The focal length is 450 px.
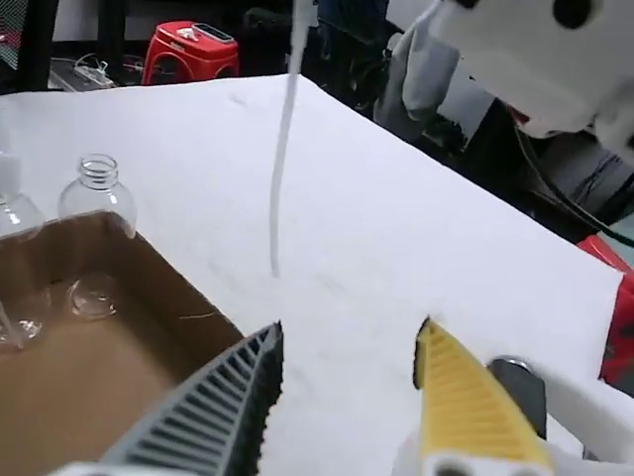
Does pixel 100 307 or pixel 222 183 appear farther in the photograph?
pixel 222 183

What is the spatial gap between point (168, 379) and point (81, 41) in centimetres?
221.0

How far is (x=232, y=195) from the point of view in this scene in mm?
561

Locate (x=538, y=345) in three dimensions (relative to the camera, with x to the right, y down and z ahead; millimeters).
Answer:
(244, 117, 498)

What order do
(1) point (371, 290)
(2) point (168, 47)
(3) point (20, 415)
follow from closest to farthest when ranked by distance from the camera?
1. (3) point (20, 415)
2. (1) point (371, 290)
3. (2) point (168, 47)

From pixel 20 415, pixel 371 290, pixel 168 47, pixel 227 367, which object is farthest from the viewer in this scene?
pixel 168 47

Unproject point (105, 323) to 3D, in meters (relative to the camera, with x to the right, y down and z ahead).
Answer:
(-0.171, 0.067, 0.361)

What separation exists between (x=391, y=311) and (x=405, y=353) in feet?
0.172

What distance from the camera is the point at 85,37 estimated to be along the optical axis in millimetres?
2058

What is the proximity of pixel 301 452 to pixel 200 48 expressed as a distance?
1.661 m

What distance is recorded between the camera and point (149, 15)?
2.129 meters

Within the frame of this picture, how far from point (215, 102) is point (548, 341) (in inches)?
23.58

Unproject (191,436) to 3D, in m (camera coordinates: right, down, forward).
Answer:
(-0.024, 0.037, 0.084)

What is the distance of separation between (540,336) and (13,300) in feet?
1.696

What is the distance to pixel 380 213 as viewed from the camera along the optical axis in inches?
24.34

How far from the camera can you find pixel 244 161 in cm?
62.9

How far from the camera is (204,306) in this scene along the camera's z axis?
336 mm

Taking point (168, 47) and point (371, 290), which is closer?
point (371, 290)

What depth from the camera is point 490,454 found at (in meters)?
0.082

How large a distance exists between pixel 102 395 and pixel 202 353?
0.238 ft

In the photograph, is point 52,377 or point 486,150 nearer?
point 52,377

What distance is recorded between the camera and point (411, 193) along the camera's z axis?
2.235 feet

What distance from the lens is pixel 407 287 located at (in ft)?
1.666
